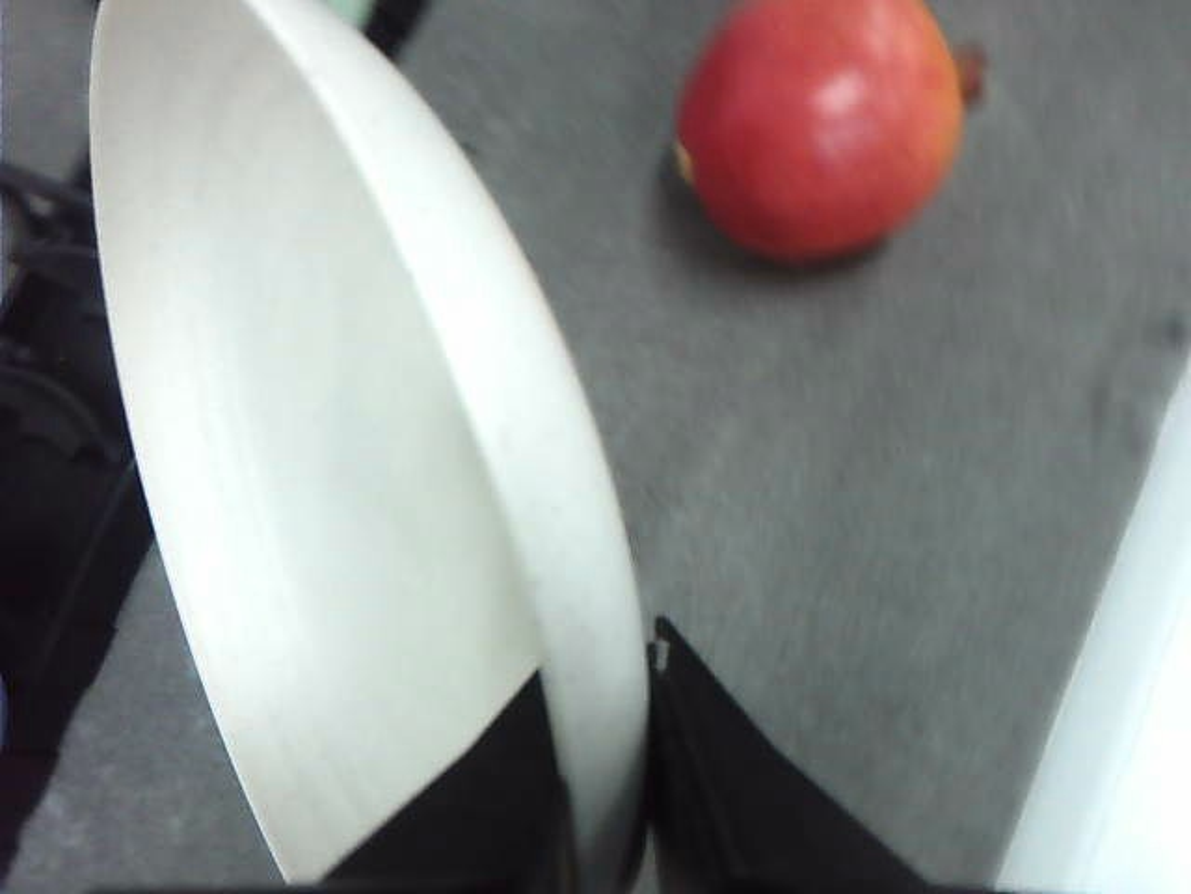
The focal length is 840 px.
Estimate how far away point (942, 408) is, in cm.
26.0
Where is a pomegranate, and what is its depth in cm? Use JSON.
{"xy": [821, 112], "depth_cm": 23.7}
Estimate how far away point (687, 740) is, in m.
0.091
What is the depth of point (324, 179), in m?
0.154
